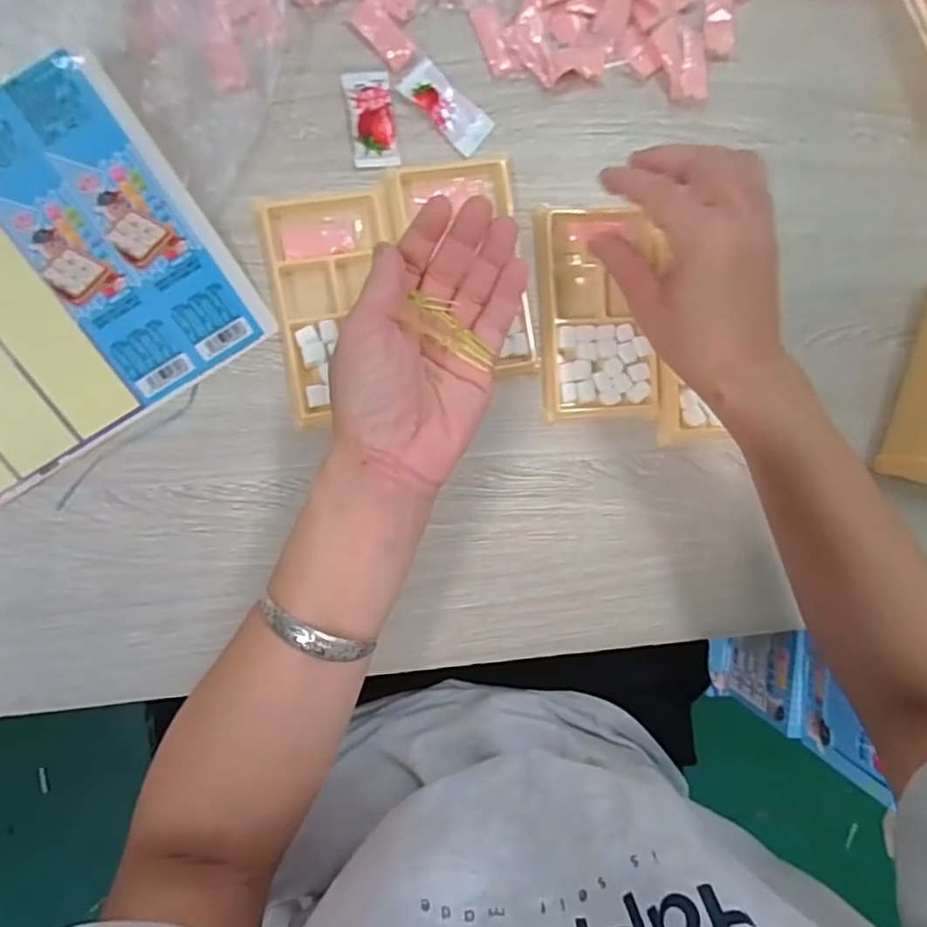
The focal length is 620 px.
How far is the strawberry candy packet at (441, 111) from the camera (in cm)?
37.7
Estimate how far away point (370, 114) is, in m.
0.371
